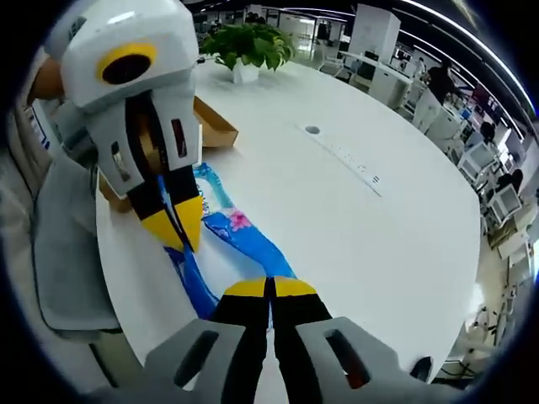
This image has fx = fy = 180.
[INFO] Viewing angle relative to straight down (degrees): 33
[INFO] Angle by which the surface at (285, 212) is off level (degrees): 0
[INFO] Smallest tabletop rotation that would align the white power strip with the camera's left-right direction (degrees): 53
